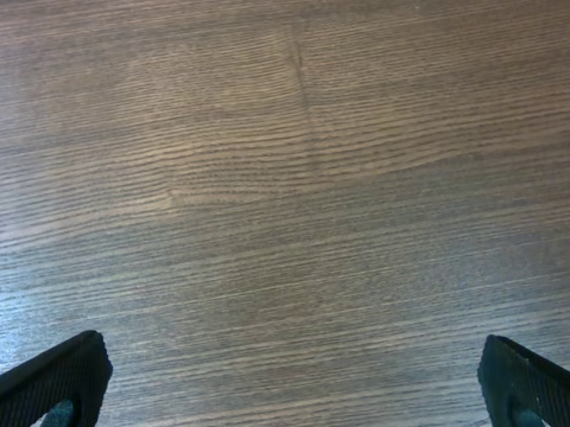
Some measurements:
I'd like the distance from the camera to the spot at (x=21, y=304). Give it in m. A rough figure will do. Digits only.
0.18
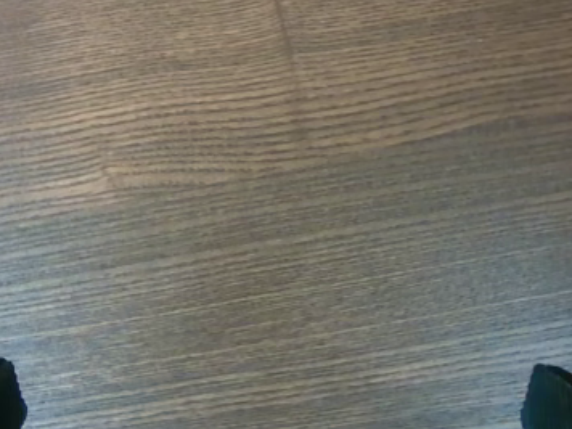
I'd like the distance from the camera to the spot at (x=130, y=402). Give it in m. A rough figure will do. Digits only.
0.17
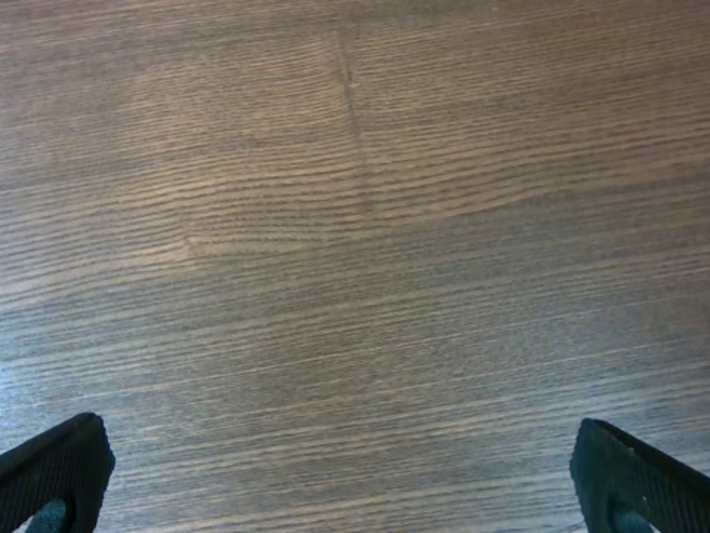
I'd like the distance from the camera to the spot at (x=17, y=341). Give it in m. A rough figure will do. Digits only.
0.17
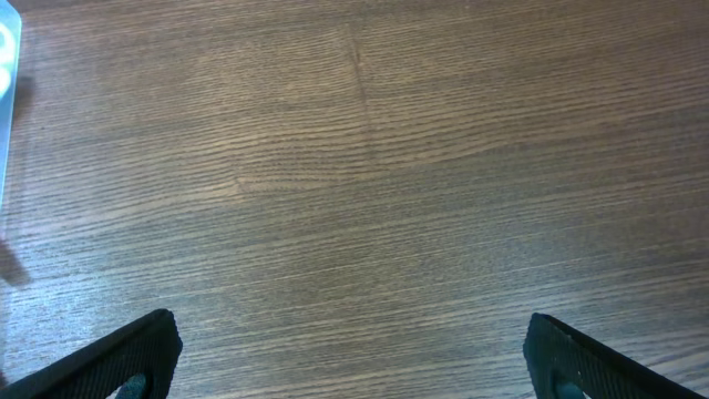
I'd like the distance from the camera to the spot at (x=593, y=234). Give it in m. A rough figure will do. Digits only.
0.18
